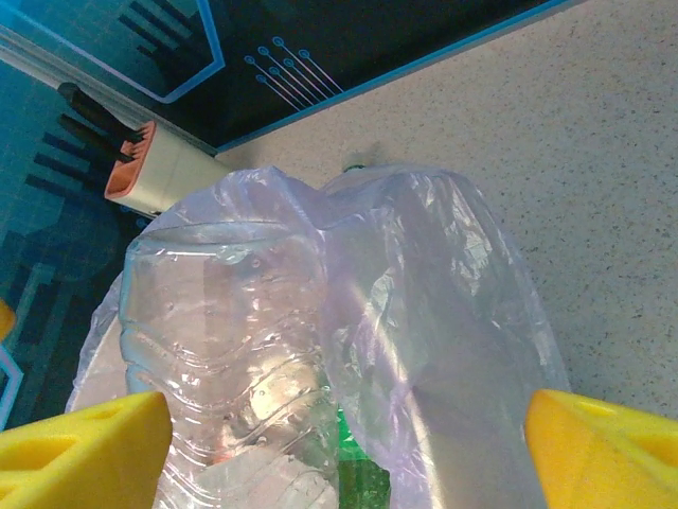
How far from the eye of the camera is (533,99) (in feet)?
1.477

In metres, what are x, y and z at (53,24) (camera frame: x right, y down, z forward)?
(-0.480, -0.391, 0.687)

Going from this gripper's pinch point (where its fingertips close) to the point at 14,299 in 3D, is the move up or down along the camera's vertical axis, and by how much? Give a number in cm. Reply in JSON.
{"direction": "down", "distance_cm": 3.6}

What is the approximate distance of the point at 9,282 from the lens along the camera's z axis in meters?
0.710

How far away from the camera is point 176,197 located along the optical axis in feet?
2.232

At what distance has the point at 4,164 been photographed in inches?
28.22

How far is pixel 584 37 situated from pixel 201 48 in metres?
0.554

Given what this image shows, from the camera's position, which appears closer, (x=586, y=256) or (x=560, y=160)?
(x=586, y=256)

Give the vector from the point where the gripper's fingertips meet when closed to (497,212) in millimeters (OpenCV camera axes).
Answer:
(164, -83, 344)

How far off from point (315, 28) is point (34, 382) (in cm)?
75.9

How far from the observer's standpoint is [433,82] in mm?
560

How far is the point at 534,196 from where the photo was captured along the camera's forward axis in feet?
1.361

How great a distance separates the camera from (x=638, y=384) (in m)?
0.312

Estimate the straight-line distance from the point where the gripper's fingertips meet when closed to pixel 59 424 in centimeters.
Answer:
5.5

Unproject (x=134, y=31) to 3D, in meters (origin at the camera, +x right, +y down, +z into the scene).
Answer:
(-0.335, -0.369, 0.666)

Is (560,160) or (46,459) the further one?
(560,160)

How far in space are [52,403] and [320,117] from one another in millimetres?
703

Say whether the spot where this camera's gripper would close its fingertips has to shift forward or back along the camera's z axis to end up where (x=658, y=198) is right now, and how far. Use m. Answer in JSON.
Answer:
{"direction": "forward", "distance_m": 0.250}

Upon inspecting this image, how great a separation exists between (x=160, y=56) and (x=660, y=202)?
0.752m

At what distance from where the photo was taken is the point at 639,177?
357 millimetres

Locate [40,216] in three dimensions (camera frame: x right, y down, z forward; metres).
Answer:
(-0.548, -0.077, 0.750)

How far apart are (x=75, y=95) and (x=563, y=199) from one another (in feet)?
2.122

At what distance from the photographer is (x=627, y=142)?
37.2cm

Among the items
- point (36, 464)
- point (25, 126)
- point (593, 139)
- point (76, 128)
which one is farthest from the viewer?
point (25, 126)

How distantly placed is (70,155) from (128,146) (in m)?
0.203

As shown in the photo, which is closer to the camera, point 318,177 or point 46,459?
point 46,459

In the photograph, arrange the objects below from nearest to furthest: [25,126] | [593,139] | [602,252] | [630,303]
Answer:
[630,303] → [602,252] → [593,139] → [25,126]
